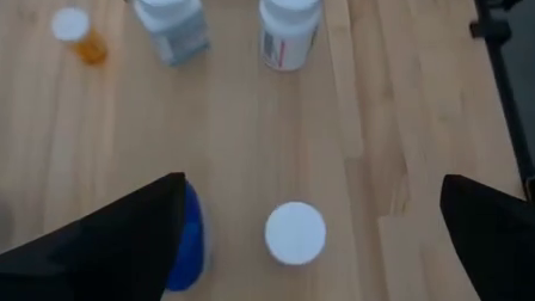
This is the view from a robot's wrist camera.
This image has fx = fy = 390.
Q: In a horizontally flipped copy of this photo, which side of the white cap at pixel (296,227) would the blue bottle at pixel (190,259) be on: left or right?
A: right
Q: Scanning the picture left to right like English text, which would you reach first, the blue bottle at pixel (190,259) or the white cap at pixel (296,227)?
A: the blue bottle
